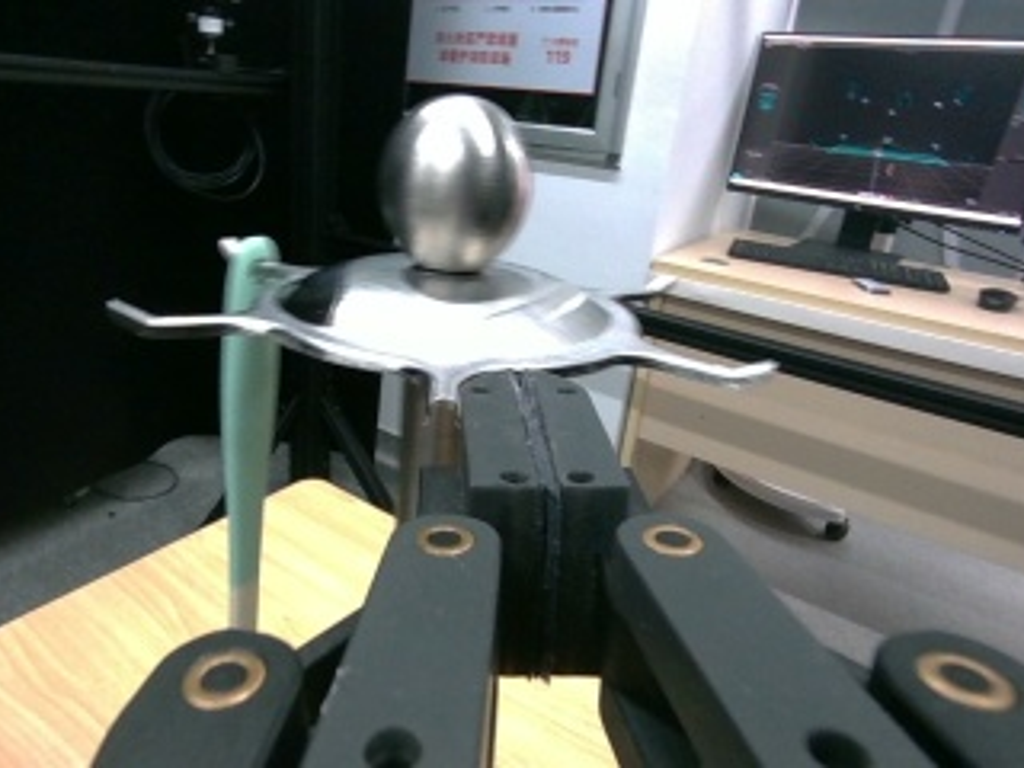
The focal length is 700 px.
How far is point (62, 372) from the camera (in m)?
1.473
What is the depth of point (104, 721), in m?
0.497
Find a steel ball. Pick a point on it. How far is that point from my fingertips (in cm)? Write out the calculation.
Where the fingertips would meet: pixel (514, 424), depth ≈ 11.2 cm
Steel ball: pixel (456, 180), depth ≈ 13.7 cm
Forward = object depth - fingertip depth = 13.7 - 11.2 = 2.5 cm
Right of the fingertips ≈ -0.9 cm
Down from the fingertips ≈ -4.7 cm
Total distance = √(forward² + right² + down²) = √(2.5² + (-0.9)² + (-4.7)²) = 5.4 cm
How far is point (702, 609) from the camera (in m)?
0.059
